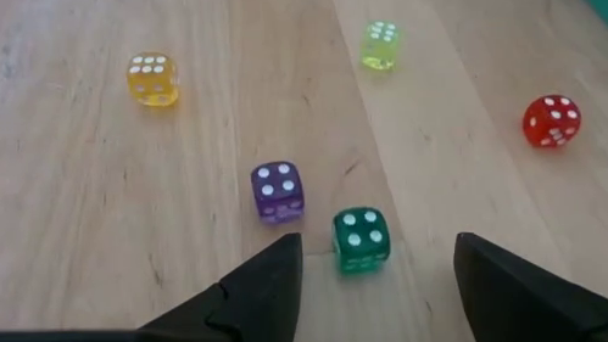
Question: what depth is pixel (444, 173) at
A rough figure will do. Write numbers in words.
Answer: Thirteen centimetres.

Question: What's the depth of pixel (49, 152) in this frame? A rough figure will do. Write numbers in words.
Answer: Fourteen centimetres.

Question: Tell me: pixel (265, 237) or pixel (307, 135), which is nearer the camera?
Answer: Pixel (265, 237).

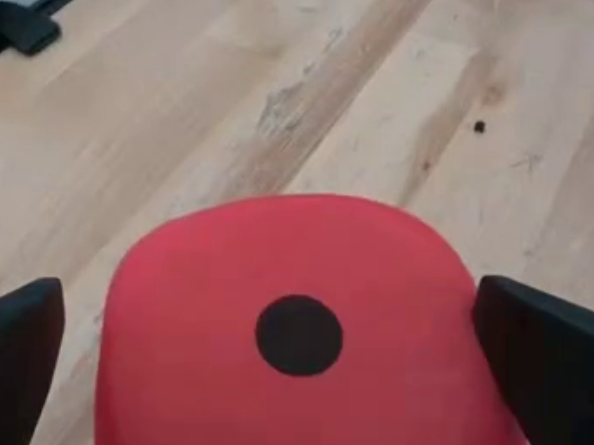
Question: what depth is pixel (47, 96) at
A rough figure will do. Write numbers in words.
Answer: Twenty-six centimetres.

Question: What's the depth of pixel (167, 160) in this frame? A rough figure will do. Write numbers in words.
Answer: Twenty-four centimetres.

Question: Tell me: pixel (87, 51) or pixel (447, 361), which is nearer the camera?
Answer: Pixel (447, 361).

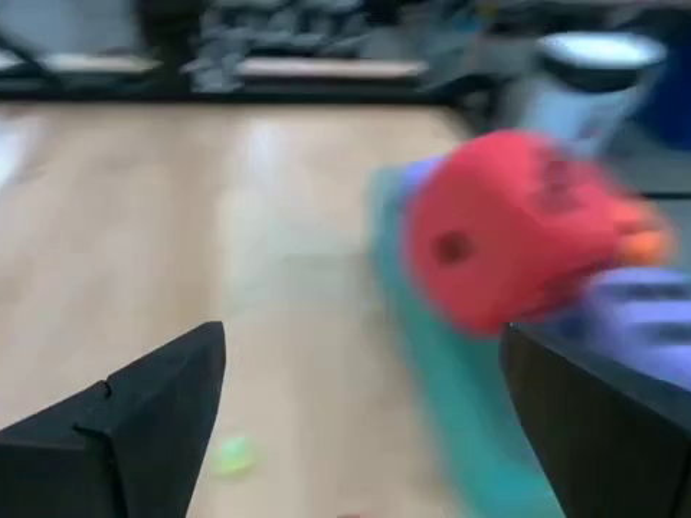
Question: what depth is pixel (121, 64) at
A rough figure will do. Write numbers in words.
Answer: Sixty-five centimetres.

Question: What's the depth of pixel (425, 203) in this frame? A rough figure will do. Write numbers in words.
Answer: Twenty-five centimetres.

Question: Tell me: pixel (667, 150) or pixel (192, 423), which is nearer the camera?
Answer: Pixel (192, 423).

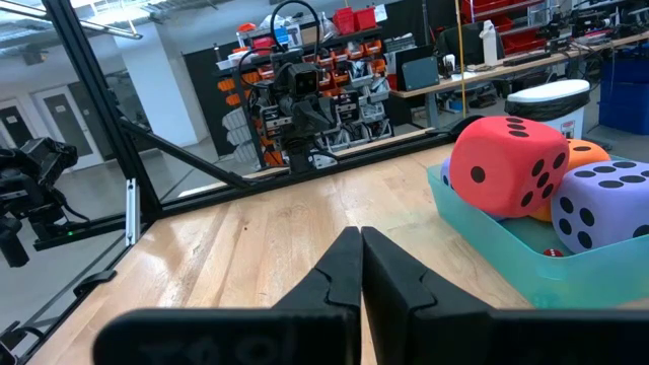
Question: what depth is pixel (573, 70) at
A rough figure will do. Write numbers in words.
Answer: Three hundred nine centimetres.

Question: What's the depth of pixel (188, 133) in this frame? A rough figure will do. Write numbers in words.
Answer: Five hundred twenty-one centimetres.

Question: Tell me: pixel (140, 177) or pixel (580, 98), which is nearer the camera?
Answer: Pixel (140, 177).

